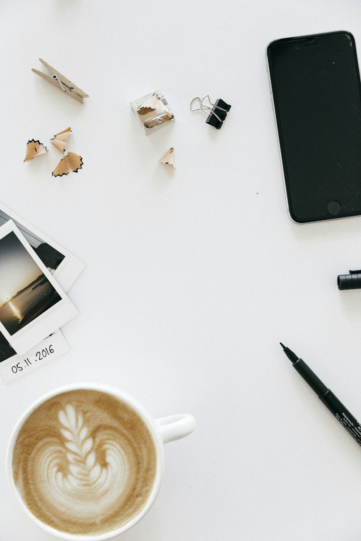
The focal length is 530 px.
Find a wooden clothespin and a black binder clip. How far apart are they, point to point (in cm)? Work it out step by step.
Wooden clothespin: at (61, 82), depth: about 37.9 cm
Black binder clip: at (211, 111), depth: about 38.7 cm
Difference across the image: about 10.9 cm
Depth difference = 38.7 - 37.9 = 0.8 cm
Distance = sqrt(difference across the image^2 + depth difference^2) = sqrt(10.9^2 + 0.8^2) = 10.9 cm
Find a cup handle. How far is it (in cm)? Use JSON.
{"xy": [175, 427], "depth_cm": 35.1}
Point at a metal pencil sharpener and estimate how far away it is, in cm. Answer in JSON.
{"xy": [152, 111], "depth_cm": 38.2}
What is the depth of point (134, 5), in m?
0.386
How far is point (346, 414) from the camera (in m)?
0.385
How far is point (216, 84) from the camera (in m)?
0.389
